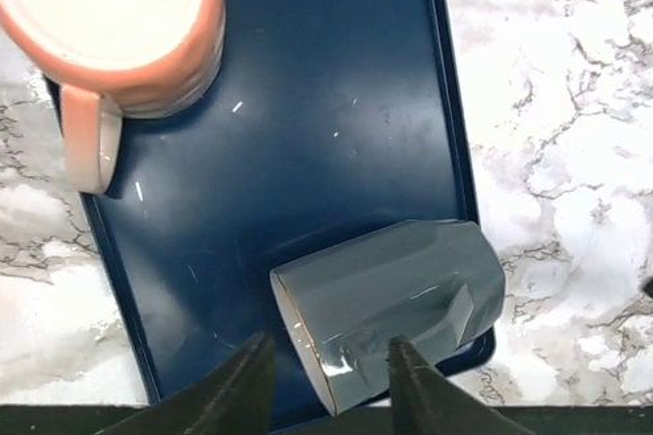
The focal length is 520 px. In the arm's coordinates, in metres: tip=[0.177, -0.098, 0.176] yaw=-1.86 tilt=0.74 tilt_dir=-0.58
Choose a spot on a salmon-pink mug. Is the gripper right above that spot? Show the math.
Salmon-pink mug: pixel (98, 11)
Going straight down, the gripper lands at: (285, 287)
Offset right in the image ≈ -0.068 m
Offset up in the image ≈ 0.108 m
Image right, in the arm's axes = (cos(yaw), sin(yaw)) = (cos(-1.86), sin(-1.86)) = (-0.285, -0.958)
Image up, in the arm's axes = (-sin(yaw), cos(yaw)) = (0.958, -0.285)
Move = offset right × image right + offset up × image up = -0.068 × (-0.285, -0.958) + 0.108 × (0.958, -0.285) = (0.123, 0.034) m
Goal = tip + move = (0.177, -0.098) + (0.123, 0.034) = (0.300, -0.064) m
Length of the move = √(0.123² + 0.034²) = 0.128 m
Lined up (within 0.02 m)? 0.128 ≥ 0.02, so no
